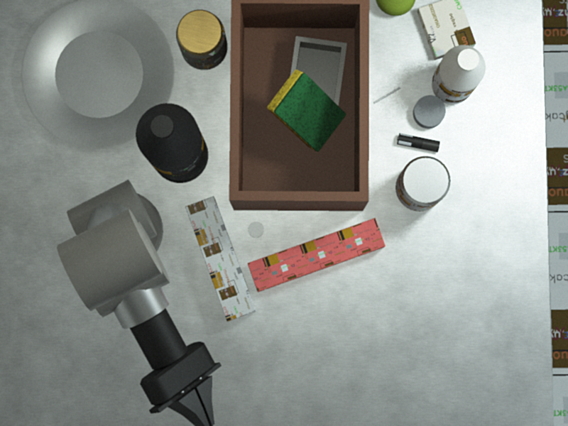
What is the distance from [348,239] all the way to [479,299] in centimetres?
22.5

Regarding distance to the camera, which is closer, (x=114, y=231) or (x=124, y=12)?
(x=114, y=231)

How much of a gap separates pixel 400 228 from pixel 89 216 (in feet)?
1.627

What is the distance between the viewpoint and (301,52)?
219.7 centimetres

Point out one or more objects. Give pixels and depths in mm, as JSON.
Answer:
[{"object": "bottle", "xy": [172, 143], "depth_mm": 1914}, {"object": "box", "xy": [316, 255], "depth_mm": 2138}]

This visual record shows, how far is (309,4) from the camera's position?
80.47 inches

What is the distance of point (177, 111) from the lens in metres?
1.939

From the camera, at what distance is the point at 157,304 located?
1.823 meters

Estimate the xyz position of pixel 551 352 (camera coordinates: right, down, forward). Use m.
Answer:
(0.411, 0.214, 2.164)

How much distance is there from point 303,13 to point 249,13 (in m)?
0.081

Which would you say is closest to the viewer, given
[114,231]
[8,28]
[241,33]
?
[114,231]

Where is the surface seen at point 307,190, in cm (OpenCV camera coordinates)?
(3.6, -3.5, 218.2)

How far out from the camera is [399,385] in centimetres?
216.0

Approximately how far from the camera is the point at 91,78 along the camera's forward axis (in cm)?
219.8

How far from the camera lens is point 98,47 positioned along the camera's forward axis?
220.2 centimetres

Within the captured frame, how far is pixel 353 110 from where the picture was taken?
2.192 metres

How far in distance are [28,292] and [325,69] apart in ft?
1.889
